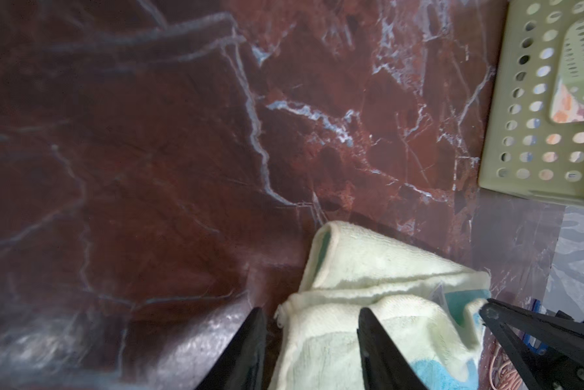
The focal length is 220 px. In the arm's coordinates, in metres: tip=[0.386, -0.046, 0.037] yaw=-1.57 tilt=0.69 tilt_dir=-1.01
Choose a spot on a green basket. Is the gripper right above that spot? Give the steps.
Green basket: at (545, 158)
Where the gripper would land: (293, 305)
Gap right in the image ≈ 0.233 m
Gap up in the image ≈ 0.068 m
Image right, in the arm's axes = (cos(yaw), sin(yaw)) = (cos(-1.57), sin(-1.57)) = (0.001, -1.000)
Image up, in the arm's axes = (-sin(yaw), cos(yaw)) = (1.000, 0.001)
Move = gap right × image right + gap up × image up = 0.233 × (0.001, -1.000) + 0.068 × (1.000, 0.001) = (0.068, -0.233) m
Target = tip + move = (0.386, -0.046) + (0.068, -0.233) = (0.454, -0.279) m
Distance to move = √(0.068² + (-0.233)²) = 0.243 m
Lined up (within 0.02 m)? 0.243 ≥ 0.02, so no
